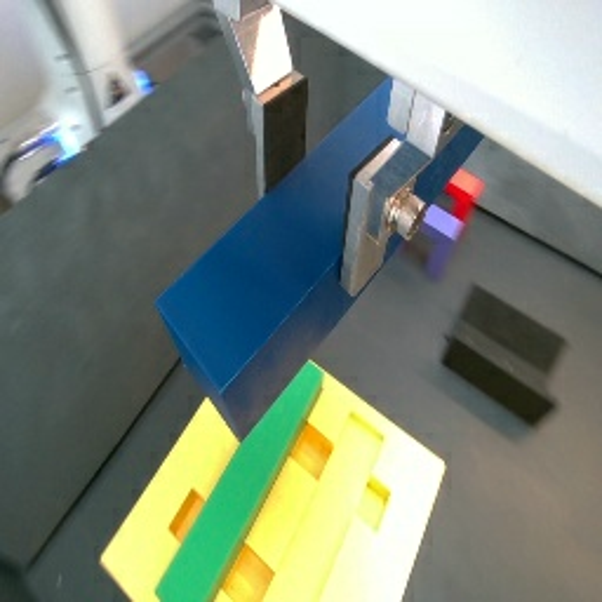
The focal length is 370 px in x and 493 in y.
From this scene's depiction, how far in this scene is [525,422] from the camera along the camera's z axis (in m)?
0.431

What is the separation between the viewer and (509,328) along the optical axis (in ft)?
1.525

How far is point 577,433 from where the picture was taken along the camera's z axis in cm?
42.5

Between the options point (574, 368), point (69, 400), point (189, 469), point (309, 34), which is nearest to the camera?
point (189, 469)

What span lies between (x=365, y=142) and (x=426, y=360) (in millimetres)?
337

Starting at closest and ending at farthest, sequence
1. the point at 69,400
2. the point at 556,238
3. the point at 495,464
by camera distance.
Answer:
the point at 69,400, the point at 495,464, the point at 556,238

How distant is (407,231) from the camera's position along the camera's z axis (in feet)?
0.398

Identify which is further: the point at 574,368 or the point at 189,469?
the point at 574,368

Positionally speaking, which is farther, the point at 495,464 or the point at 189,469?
the point at 495,464

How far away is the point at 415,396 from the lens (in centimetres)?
44.7

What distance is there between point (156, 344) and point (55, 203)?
155 millimetres

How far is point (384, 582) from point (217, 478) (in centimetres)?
16.4

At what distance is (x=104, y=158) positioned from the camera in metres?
0.408

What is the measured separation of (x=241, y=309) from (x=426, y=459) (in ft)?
0.943

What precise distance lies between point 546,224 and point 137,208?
57.3cm

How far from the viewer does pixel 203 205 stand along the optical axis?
0.483 meters

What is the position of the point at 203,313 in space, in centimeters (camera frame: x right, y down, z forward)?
(-3.4, 0.3, 13.9)

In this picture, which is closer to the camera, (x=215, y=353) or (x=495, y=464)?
(x=215, y=353)

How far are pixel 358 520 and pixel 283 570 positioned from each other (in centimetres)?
7.5

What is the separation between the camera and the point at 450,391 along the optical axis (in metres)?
0.450

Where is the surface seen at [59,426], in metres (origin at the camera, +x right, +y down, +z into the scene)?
(-0.242, 0.096, 0.378)

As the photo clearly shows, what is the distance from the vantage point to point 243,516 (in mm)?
311

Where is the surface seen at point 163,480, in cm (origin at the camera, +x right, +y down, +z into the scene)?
(-12.4, 12.7, 35.0)
